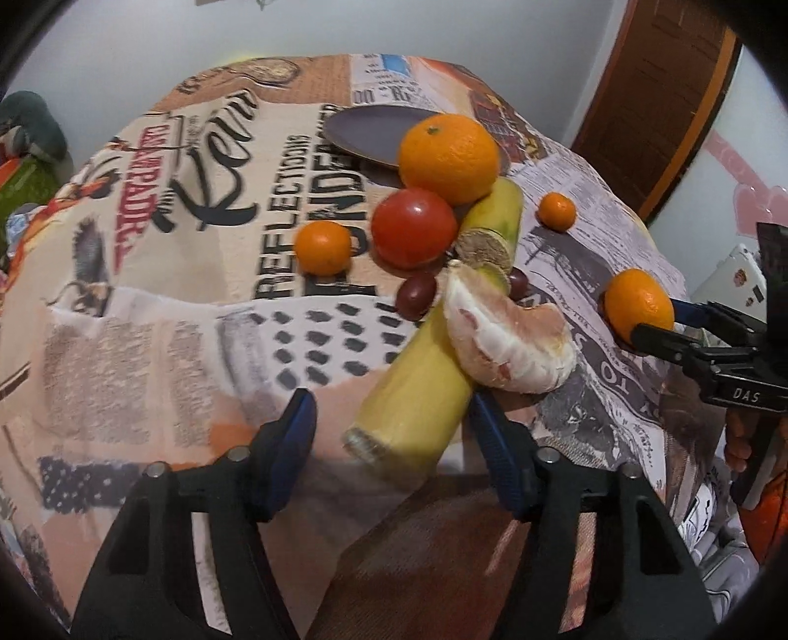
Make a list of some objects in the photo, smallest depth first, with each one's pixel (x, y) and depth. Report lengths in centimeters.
1. yellow sugarcane piece: [403, 428], 9.4 cm
2. peeled citrus segment: [500, 343], 9.6 cm
3. yellow sugarcane piece: [489, 232], 15.1 cm
4. dark red grape: [415, 296], 15.1 cm
5. red tomato: [411, 228], 15.7 cm
6. dark red grape: [519, 282], 17.2 cm
7. gray plate: [374, 133], 27.7 cm

